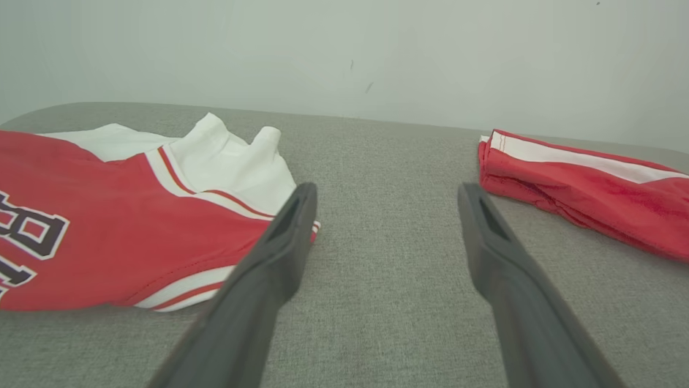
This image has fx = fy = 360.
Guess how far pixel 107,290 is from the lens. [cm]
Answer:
It's about 18.8 cm away.
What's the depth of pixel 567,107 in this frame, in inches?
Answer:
Close to 23.6 in.
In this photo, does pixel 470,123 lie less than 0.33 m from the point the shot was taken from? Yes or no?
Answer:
no
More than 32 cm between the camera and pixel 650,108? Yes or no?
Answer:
yes
